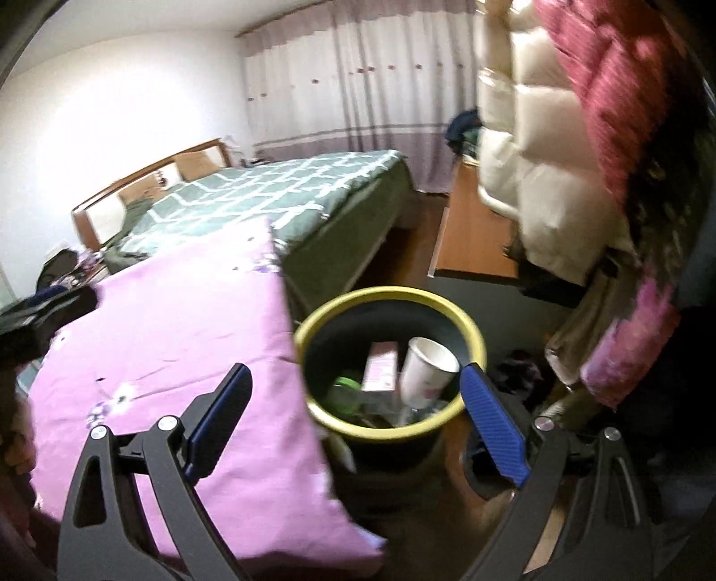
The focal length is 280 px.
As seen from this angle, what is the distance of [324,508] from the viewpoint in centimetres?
14.9

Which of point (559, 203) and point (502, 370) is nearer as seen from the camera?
point (559, 203)

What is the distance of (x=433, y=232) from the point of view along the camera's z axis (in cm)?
211.4

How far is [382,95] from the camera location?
232.2 cm

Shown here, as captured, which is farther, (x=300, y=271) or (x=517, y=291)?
(x=300, y=271)

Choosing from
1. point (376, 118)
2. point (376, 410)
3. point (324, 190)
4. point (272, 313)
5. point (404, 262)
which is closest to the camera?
point (272, 313)

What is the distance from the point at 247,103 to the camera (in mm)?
2777

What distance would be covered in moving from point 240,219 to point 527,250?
1.207 m

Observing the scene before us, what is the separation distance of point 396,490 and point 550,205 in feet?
1.813

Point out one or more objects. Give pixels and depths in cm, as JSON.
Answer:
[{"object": "white paper cup", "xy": [425, 371], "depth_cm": 33.9}, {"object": "pink box", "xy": [381, 369], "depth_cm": 37.5}, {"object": "green-labelled can", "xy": [345, 391], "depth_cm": 36.9}, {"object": "pink flowered cloth", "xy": [179, 331], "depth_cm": 31.0}, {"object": "wooden desk", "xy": [475, 242], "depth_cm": 73.1}]

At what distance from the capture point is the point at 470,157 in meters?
1.649

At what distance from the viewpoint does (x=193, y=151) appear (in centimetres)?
230.3

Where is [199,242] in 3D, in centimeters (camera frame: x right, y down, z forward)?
(-32.7, -10.4, 50.7)

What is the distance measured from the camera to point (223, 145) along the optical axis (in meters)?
2.617

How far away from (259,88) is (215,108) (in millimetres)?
642

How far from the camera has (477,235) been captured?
761 millimetres

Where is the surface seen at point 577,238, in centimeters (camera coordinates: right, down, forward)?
(22.8, -5.5, 21.1)

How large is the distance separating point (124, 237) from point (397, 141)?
2.688m
